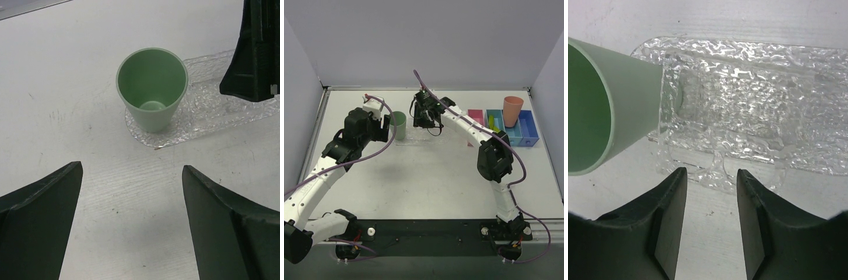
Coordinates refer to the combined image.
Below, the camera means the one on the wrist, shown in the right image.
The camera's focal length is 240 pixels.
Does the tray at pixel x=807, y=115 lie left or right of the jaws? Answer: Should be right.
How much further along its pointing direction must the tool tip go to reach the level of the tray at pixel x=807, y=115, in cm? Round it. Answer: Looks like 9 centimeters.
